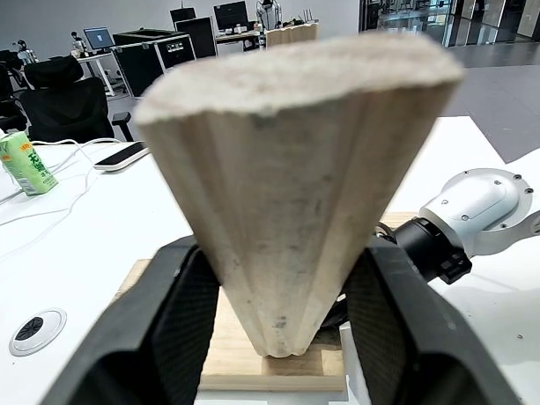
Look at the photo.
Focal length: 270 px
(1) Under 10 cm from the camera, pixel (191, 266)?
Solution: yes
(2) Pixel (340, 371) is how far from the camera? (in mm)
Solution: around 191 mm
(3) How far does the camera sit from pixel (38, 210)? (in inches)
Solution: around 21.1 in
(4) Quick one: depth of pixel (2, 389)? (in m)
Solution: around 0.242 m
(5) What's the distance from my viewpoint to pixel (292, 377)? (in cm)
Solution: around 19.4 cm
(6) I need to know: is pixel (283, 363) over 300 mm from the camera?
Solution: no
